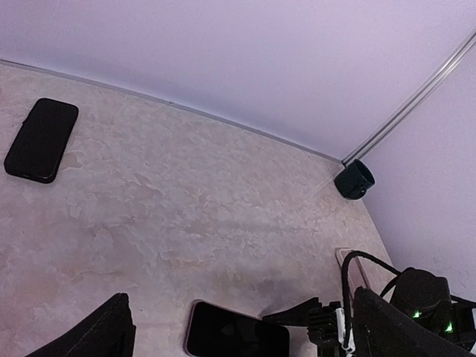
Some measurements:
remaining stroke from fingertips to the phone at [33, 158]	18.8 centimeters
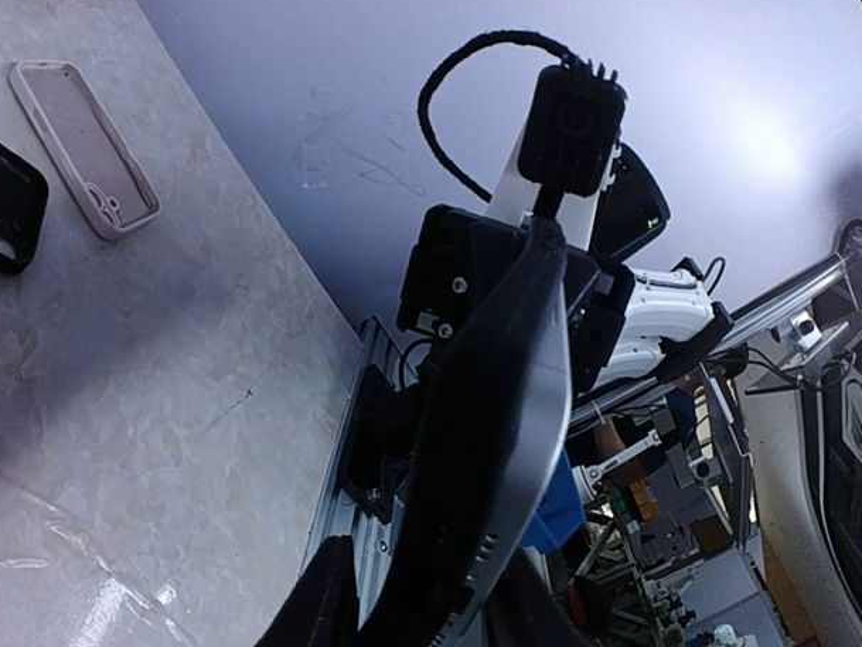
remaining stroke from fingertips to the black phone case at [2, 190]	15.2 centimeters
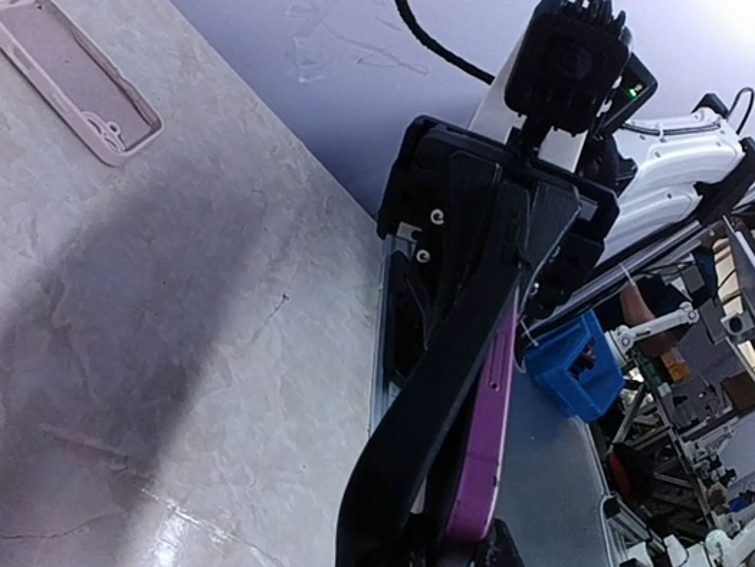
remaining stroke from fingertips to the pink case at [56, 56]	22.3 centimeters
